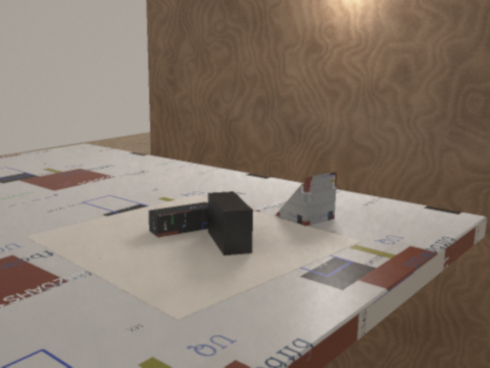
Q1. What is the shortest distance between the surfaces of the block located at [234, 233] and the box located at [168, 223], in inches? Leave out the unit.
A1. 0.4

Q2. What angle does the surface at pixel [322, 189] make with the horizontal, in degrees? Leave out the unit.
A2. 90

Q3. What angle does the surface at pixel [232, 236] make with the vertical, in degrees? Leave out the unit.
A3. 0

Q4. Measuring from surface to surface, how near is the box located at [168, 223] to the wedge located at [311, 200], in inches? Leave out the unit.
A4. 3.6

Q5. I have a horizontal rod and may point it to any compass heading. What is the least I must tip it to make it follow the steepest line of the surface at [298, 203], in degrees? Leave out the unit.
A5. 90

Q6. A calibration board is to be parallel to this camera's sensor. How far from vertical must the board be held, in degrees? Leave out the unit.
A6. 14

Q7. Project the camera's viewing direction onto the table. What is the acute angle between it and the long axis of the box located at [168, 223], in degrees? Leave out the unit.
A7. 58

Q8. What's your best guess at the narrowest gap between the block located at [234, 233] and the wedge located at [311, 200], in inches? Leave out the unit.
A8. 3.2

